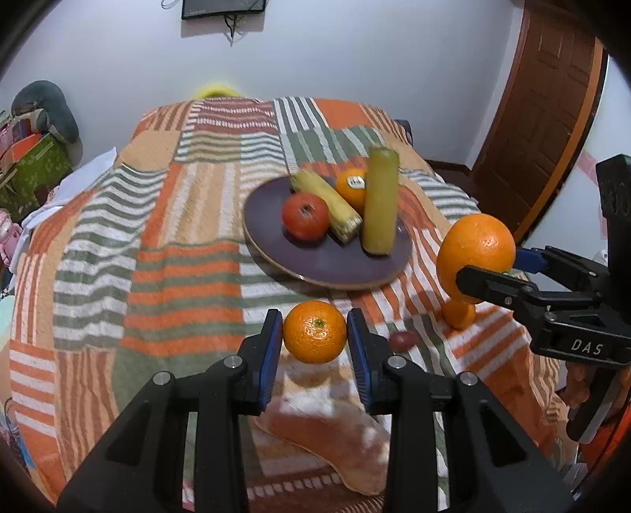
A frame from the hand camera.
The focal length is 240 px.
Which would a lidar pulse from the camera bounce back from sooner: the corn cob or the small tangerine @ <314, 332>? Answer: The small tangerine
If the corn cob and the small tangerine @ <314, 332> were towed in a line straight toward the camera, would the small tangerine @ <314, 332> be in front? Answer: Yes
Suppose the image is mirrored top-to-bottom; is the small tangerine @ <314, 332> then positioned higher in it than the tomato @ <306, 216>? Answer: Yes
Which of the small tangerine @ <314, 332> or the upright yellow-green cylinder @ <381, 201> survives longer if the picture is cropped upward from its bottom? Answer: The upright yellow-green cylinder
